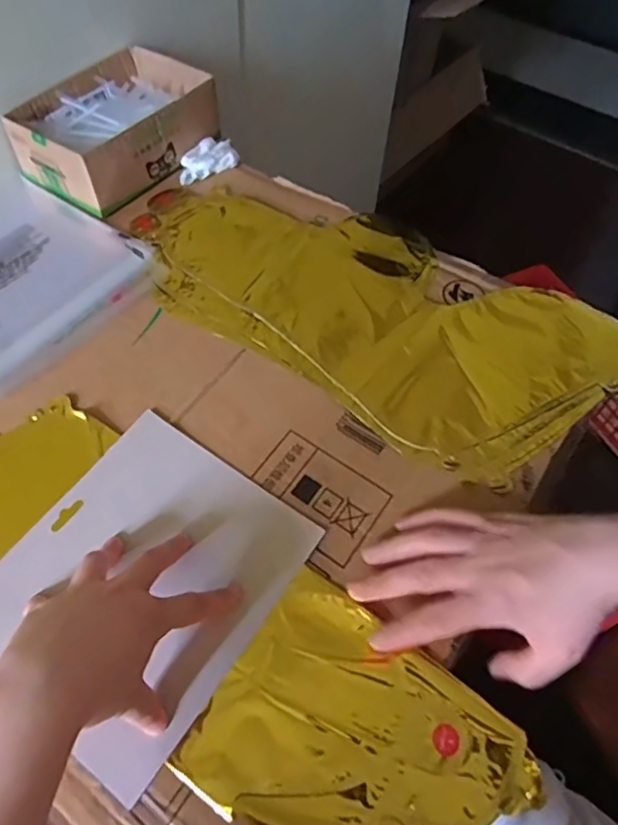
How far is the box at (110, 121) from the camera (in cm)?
64.2
